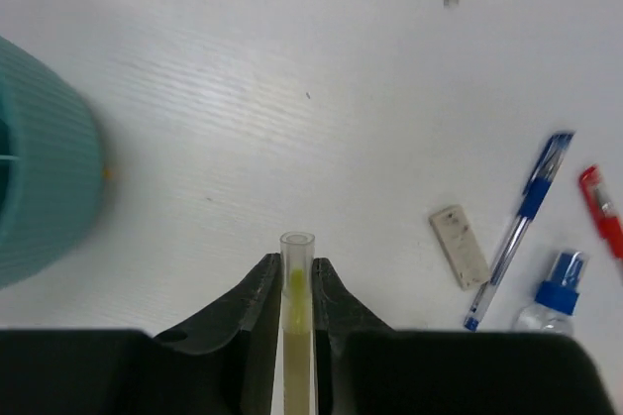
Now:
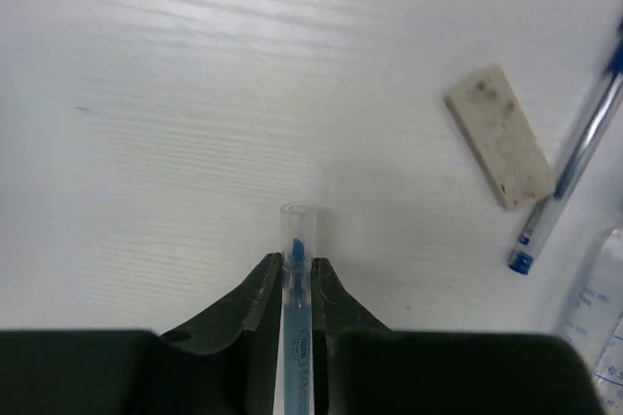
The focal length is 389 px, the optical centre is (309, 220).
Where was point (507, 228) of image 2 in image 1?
[463, 301]
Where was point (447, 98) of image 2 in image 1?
[430, 219]
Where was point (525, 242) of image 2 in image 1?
[474, 310]
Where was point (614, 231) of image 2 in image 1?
[525, 309]
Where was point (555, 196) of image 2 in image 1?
[491, 283]
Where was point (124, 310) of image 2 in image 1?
hidden
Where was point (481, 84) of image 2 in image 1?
[450, 214]
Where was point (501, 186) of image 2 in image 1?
[460, 274]
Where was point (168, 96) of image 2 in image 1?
[266, 198]
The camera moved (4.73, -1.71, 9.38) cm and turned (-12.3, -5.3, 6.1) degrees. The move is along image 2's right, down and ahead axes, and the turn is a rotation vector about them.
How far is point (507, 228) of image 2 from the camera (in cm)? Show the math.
In image 1: (463, 301)
Lens distortion: small
Without the rotation = (463, 301) rotated by (12.3, 5.3, -6.1) degrees = (507, 199)
Parallax in y = 199 - 228 = -29 px
Pixels from centre = 199 - 220 = -21 px
Depth = (focal length * move down - pixels from centre * move ahead) / parallax = (389 * (-1.71) - (-21) * 9.38) / (-29) = (-665.19 - (-196.98)) / (-29) = -468.21 / (-29) = 16.1 cm
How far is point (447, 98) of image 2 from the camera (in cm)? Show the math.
In image 1: (430, 219)
Lens distortion: small
Without the rotation = (430, 219) rotated by (12.3, 5.3, -6.1) degrees = (469, 117)
Parallax in x = 469 - 447 = 22 px
Pixels from centre = 469 - 309 = 160 px
Depth = (focal length * move right - pixels from centre * move ahead) / parallax = (389 * 4.73 - 160 * 9.38) / 22 = (1839.97 - 1500.8) / 22 = 339.17 / 22 = 15.4 cm
